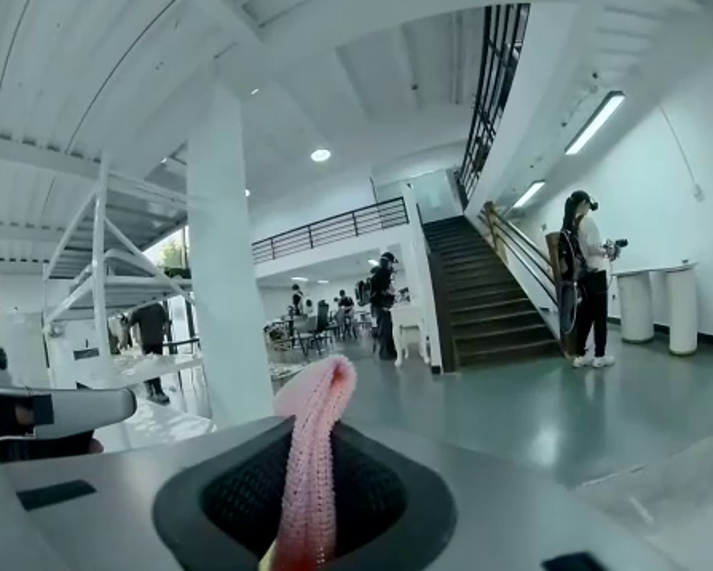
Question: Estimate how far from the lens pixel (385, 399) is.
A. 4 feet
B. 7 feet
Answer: B

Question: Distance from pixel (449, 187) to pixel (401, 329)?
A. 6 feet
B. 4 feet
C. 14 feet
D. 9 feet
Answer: C

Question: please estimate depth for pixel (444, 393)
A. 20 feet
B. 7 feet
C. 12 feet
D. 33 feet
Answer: B

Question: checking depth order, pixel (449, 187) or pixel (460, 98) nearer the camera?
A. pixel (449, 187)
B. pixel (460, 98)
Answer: B

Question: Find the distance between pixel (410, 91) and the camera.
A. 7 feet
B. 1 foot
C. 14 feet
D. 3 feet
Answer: C

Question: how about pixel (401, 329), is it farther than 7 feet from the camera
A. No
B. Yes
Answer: B

